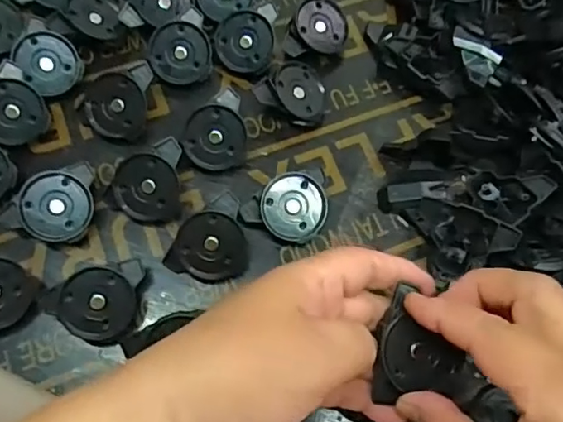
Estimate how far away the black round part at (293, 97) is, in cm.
37.9
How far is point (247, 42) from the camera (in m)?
0.386
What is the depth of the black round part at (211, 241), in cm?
33.9
